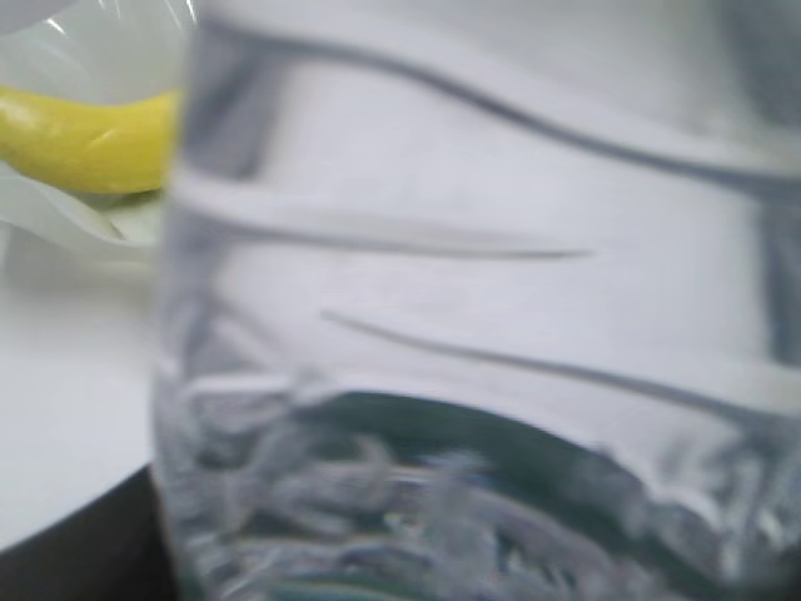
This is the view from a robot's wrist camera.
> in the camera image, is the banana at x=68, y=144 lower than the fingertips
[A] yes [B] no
[B]
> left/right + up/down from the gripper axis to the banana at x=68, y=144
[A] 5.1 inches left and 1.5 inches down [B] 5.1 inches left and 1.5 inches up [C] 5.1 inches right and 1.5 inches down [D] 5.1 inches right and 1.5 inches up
[B]
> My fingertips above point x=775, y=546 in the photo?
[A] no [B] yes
[B]
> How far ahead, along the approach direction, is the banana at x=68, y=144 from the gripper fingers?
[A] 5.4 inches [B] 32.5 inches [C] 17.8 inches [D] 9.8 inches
[A]
